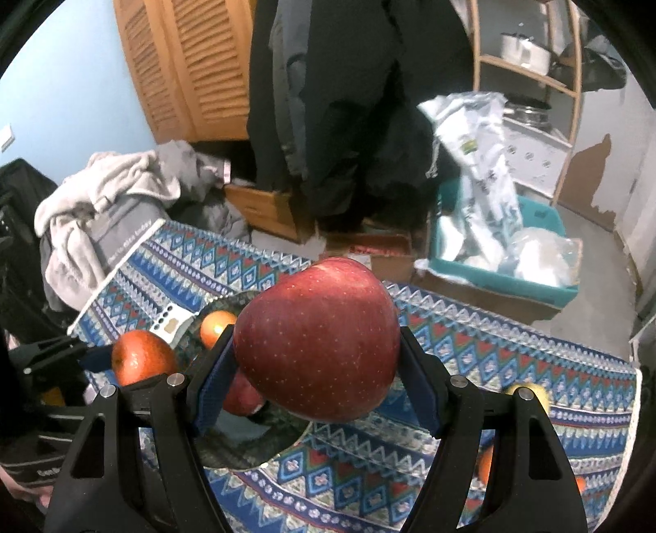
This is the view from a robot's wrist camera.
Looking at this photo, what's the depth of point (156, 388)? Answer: 2.5 inches.
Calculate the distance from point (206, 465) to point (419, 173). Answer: 24.4 inches.
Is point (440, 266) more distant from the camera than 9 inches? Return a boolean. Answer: True
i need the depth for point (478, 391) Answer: 2.4 inches.
